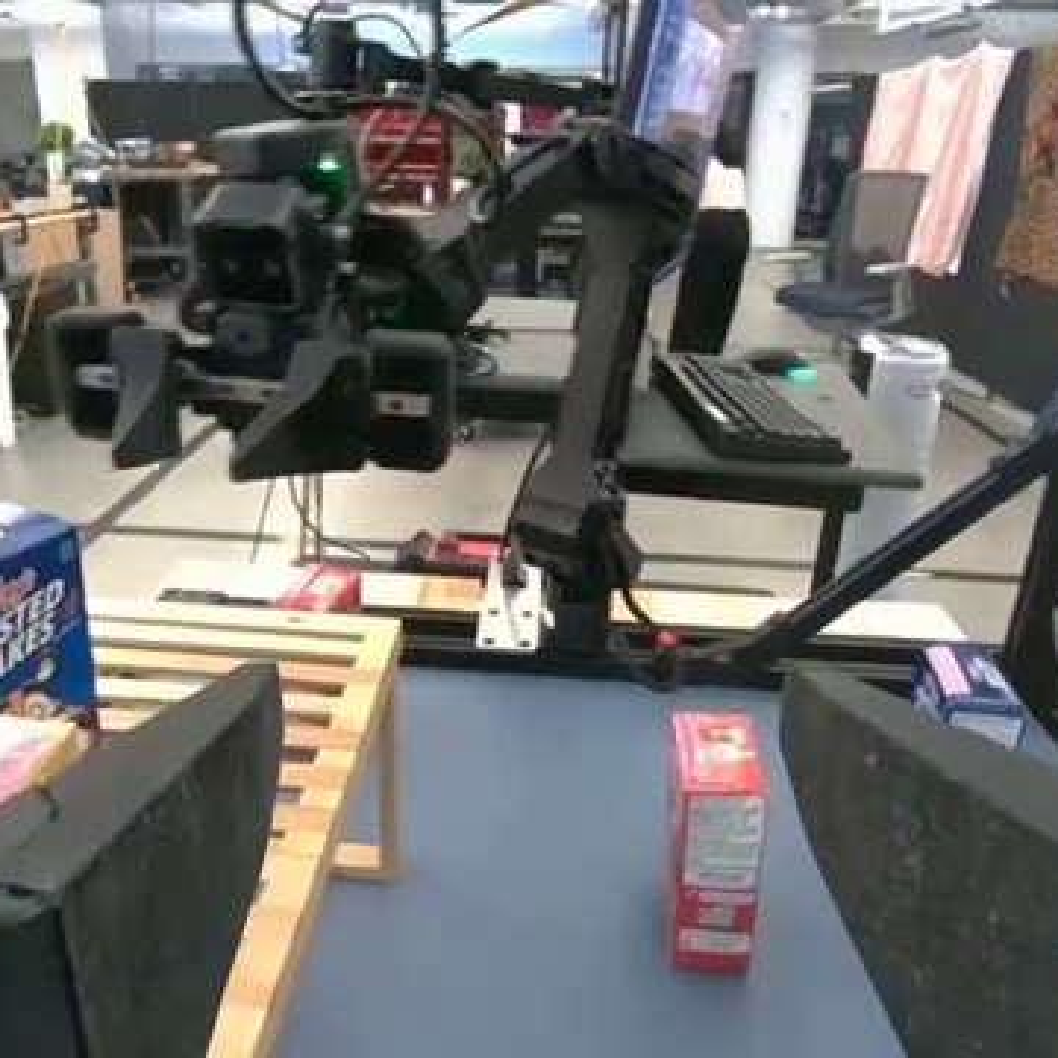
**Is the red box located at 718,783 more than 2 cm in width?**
Yes

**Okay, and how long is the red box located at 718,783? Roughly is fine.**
13 cm

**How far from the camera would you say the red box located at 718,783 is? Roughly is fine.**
46 cm

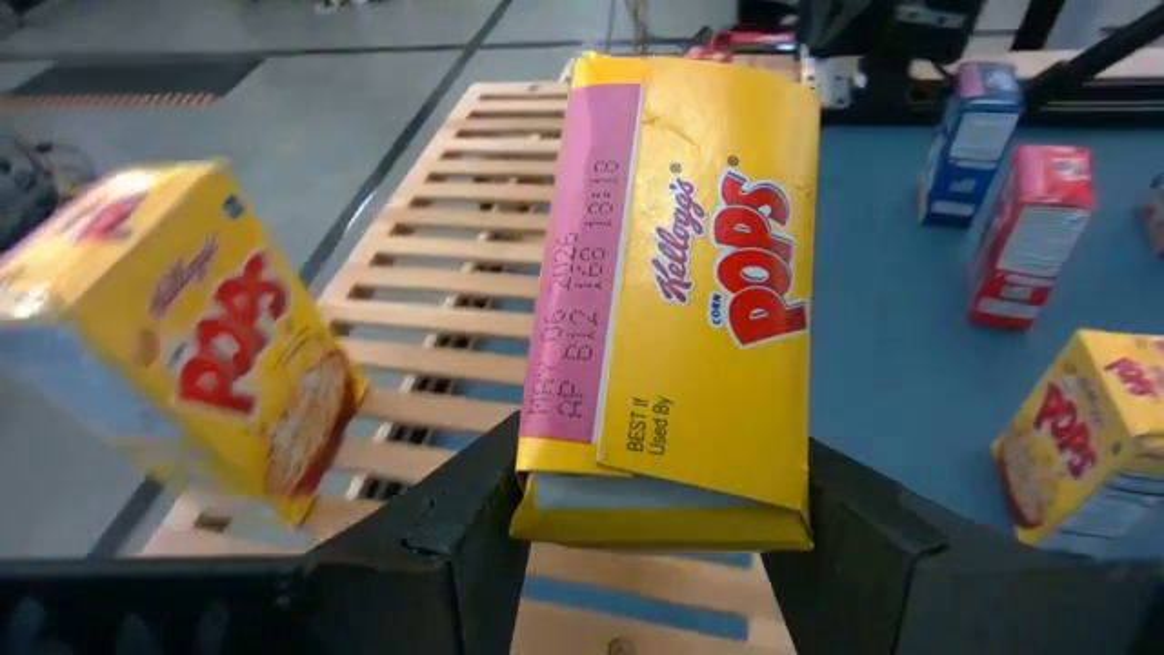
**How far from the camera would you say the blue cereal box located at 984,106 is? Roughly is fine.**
45 cm

